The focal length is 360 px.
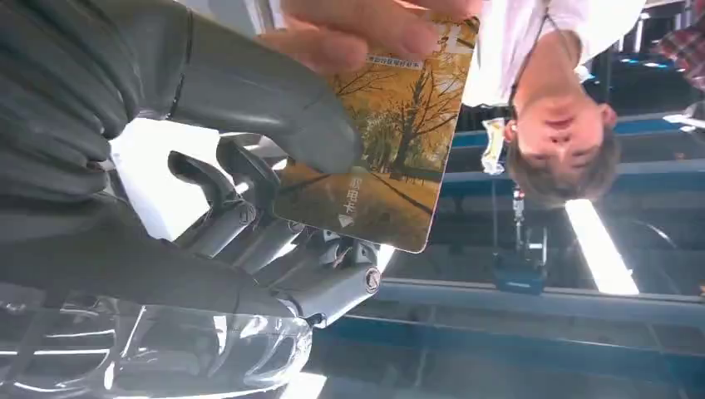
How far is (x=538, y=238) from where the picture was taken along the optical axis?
199.9cm

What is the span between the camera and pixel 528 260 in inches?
78.75

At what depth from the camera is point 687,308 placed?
1894 millimetres
